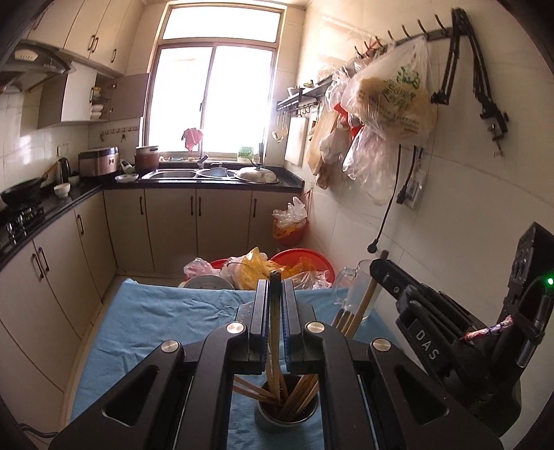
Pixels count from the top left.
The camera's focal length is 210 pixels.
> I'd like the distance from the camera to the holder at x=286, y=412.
Somewhere near 22.3 cm.
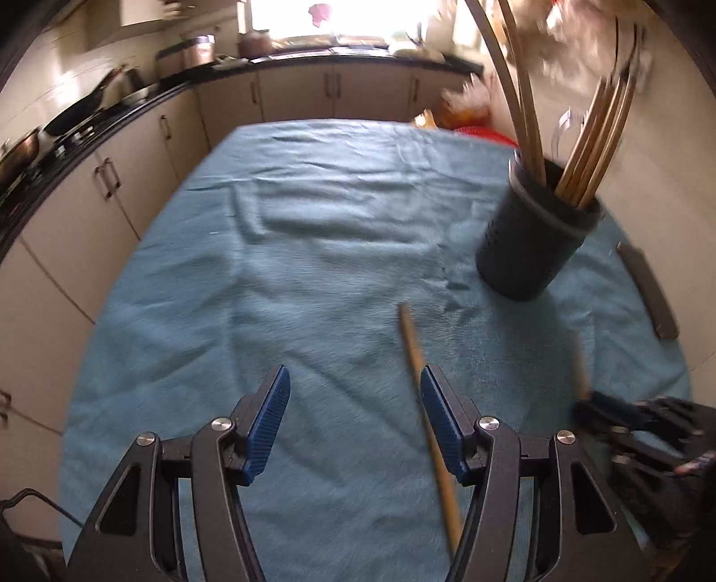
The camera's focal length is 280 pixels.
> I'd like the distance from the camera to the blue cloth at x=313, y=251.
Somewhere near 22.4 cm.
